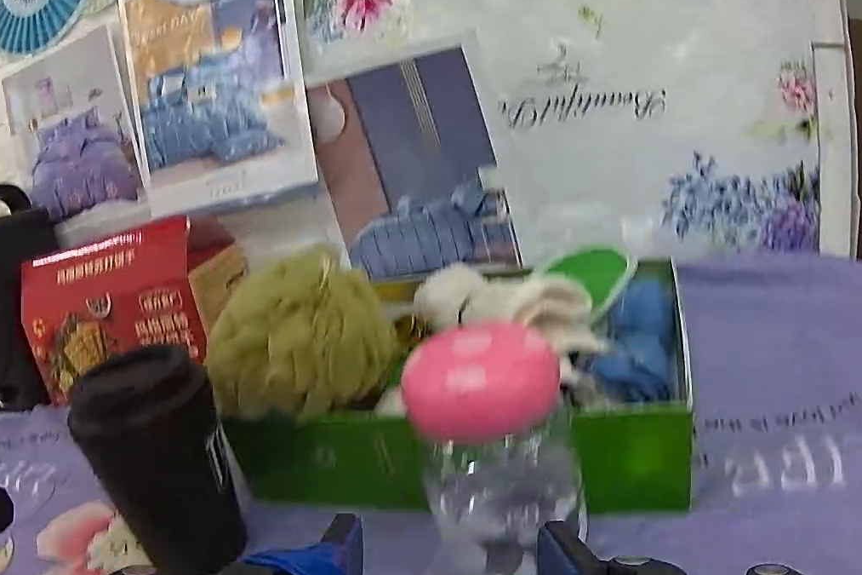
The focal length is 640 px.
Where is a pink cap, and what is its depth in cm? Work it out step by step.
Position in the image: (480, 382)
Edge pixels: (402, 397), (558, 366)
Size in pixels = sqrt((558 - 402)^2 + (397 - 366)^2) = 159 px
Physical size ≈ 6.3 cm
Distance = focal length * physical size / size in pixels = 640 * 6.3 / 159 = 25.4 cm
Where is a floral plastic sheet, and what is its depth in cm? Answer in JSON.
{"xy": [626, 25], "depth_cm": 48.0}
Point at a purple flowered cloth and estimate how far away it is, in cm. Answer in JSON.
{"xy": [859, 398], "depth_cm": 35.9}
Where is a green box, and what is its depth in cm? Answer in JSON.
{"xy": [352, 459], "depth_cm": 35.8}
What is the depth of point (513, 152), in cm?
53.6
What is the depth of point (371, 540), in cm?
34.9
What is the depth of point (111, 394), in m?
0.28
